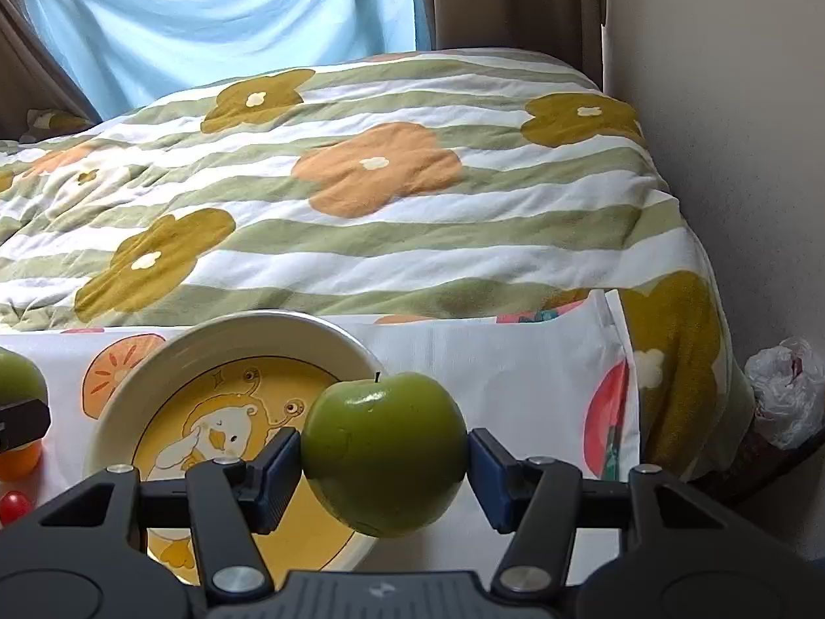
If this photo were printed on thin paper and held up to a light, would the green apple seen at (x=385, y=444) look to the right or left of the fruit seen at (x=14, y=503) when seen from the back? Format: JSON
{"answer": "left"}
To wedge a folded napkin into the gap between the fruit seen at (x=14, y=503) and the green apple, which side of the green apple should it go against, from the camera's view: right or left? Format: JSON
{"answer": "left"}
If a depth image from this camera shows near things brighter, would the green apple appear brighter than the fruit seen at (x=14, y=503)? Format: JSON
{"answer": "yes"}
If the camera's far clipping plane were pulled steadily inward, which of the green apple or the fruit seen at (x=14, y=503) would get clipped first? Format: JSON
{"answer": "the fruit"}
